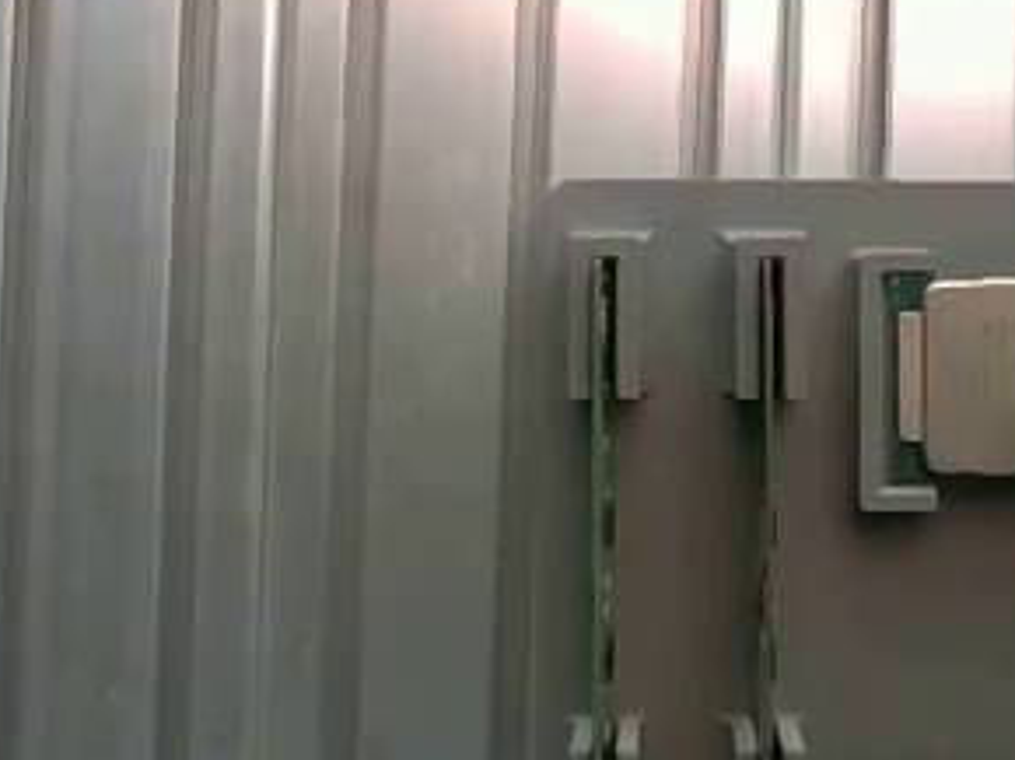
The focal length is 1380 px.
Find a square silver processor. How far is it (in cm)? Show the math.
Position in the image: (1006, 376)
Edge pixels: (1009, 281), (1009, 474)
Size in pixels = 474 - 281 = 193 px
Real size ≈ 4.3 cm
Depth = focal length × real size / size in pixels = 1380 × 4.3 / 193 = 30.7 cm
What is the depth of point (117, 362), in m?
0.323
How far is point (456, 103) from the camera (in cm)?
32.6
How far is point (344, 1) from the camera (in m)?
0.326
